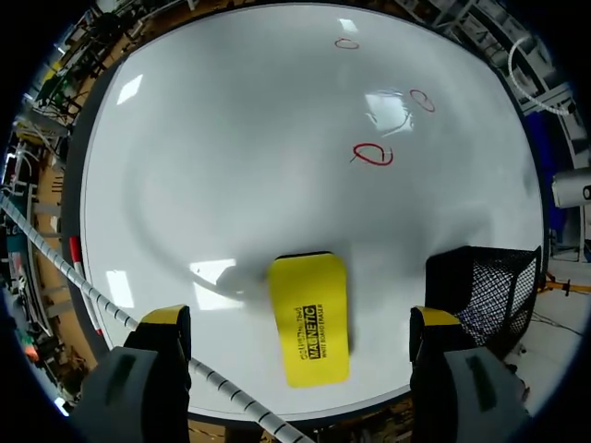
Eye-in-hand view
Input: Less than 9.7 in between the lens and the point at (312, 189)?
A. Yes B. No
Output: A
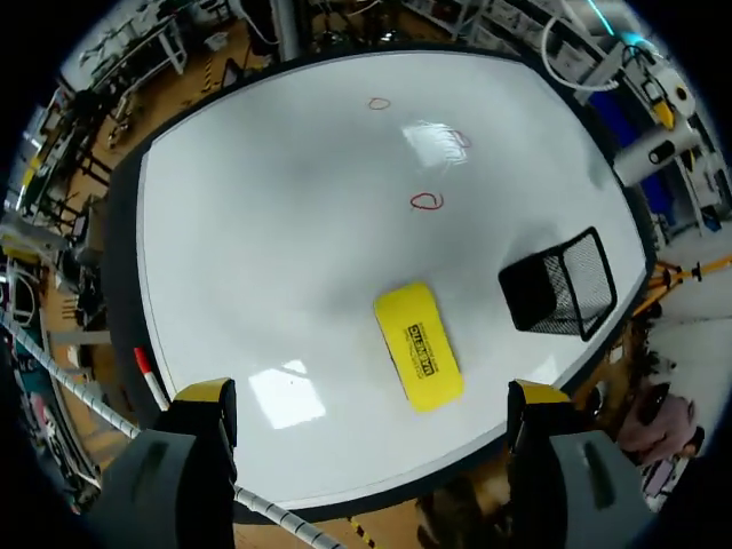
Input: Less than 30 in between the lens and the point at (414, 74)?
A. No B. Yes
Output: B
